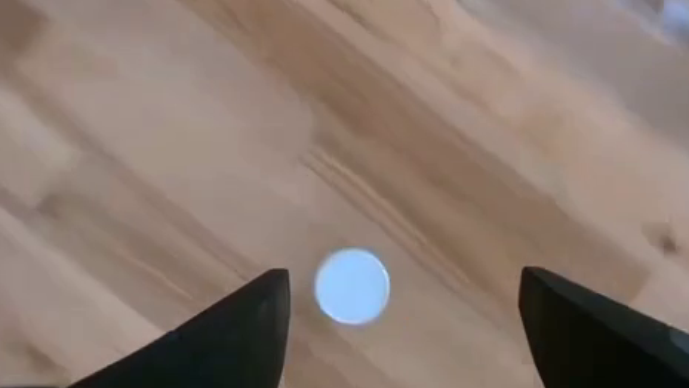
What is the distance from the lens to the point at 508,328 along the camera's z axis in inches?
8.65

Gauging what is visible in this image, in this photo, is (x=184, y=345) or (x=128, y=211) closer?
(x=184, y=345)

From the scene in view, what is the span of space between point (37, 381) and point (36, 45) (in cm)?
16.5

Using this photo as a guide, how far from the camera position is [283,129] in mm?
232

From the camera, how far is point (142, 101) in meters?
0.238

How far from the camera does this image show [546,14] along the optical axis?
224mm

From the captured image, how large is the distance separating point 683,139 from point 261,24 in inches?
8.17

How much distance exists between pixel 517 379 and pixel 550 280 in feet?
0.487

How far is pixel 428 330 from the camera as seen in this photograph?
0.223 metres

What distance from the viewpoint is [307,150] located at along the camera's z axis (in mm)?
231

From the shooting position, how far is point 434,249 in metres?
0.224

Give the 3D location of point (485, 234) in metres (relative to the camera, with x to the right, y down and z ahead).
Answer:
(0.066, 0.019, 0.222)

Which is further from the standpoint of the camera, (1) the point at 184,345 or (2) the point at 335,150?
(2) the point at 335,150

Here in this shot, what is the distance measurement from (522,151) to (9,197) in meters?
0.250

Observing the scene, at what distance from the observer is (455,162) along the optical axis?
8.86 inches

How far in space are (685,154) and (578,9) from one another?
0.085 m

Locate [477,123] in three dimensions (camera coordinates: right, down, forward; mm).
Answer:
(63, -33, 225)

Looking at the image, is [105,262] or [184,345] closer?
[184,345]

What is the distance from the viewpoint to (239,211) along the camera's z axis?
0.764 feet

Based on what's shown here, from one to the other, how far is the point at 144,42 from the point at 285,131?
82 mm

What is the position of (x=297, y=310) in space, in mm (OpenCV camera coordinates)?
(-22, 55, 229)
